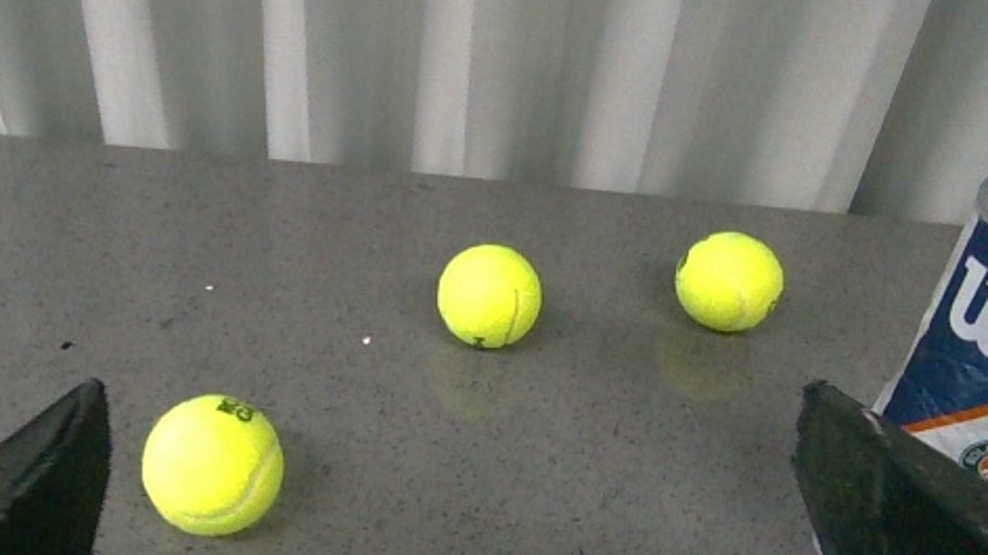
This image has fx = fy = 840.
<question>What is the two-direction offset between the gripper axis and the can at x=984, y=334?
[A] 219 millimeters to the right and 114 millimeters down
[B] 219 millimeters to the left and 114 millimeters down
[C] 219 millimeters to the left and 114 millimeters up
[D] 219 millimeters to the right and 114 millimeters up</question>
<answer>A</answer>
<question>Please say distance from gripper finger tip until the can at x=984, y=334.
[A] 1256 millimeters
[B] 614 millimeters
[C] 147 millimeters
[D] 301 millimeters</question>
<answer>D</answer>
